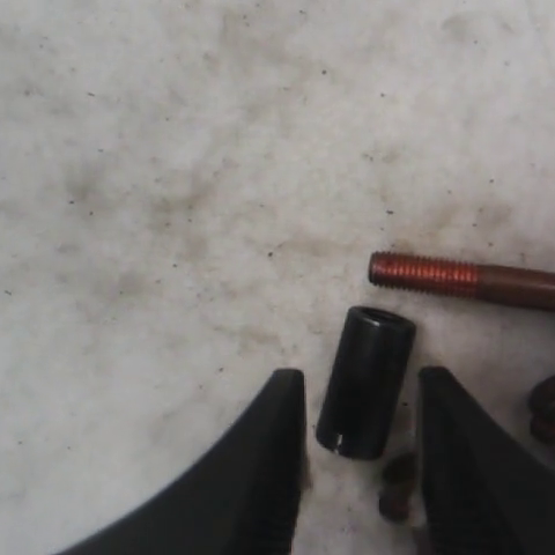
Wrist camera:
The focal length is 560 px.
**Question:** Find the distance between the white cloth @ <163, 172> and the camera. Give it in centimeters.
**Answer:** 15.0 centimeters.

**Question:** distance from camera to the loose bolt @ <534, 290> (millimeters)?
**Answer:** 134 millimeters.

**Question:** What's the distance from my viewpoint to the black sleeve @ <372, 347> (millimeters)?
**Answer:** 133 millimeters.

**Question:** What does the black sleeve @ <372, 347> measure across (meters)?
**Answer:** 0.017 meters.

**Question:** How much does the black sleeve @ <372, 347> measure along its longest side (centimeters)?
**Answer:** 3.6 centimeters.

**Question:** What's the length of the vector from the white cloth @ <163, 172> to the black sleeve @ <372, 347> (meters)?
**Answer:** 0.072 meters.

